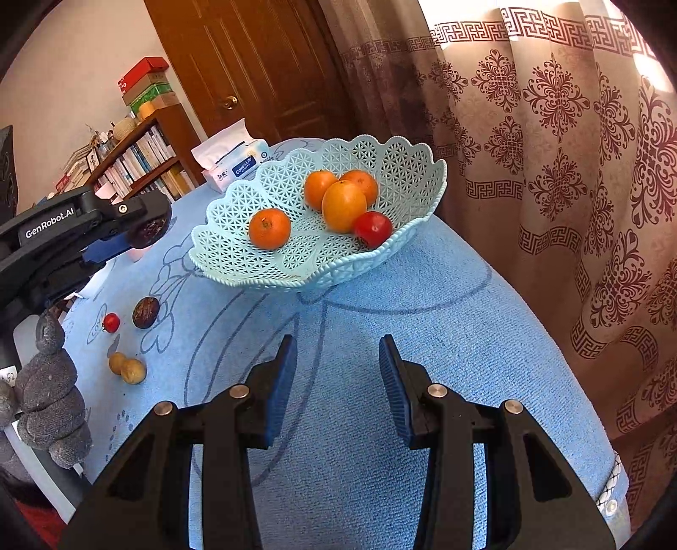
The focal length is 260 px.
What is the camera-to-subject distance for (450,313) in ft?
0.450

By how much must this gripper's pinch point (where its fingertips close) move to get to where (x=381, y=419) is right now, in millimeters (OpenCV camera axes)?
(21, 31, -21)

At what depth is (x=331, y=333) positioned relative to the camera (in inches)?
6.17

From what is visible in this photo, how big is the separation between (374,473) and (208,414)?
7.6cm

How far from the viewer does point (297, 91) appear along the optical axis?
101.1 cm

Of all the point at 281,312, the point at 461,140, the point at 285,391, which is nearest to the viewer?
the point at 285,391

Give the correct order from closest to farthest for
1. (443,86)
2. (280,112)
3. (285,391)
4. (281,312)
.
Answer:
(285,391) < (281,312) < (443,86) < (280,112)

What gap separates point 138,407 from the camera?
0.160 meters

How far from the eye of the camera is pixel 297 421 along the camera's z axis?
12.2 cm

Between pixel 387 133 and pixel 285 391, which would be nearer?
pixel 285 391

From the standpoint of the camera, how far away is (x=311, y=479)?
0.095m

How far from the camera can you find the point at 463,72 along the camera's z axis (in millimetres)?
360

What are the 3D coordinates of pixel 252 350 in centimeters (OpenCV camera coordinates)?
(-5.7, 5.0, 16.9)

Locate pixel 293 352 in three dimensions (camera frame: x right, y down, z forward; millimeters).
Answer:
(-19, 34, 113)

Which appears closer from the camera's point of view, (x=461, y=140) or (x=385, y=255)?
(x=385, y=255)

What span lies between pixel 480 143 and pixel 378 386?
0.582 metres

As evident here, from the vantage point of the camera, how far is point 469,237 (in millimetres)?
665

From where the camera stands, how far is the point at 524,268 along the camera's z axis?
0.437 metres

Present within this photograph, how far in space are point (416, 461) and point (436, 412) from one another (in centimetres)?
4.2

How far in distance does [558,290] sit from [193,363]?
663 mm

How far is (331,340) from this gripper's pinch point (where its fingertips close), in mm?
24

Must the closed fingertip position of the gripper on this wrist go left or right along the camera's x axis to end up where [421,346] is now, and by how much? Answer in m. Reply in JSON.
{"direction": "right", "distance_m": 0.045}

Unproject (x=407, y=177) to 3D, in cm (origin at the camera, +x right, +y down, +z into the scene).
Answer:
(6.5, -9.1, 21.7)

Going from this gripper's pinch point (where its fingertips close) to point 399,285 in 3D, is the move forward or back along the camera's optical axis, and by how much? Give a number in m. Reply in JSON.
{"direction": "forward", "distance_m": 0.037}

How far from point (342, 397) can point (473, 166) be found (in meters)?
0.603

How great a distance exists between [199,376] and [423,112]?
3.104ft

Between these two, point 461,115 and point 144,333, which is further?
point 461,115
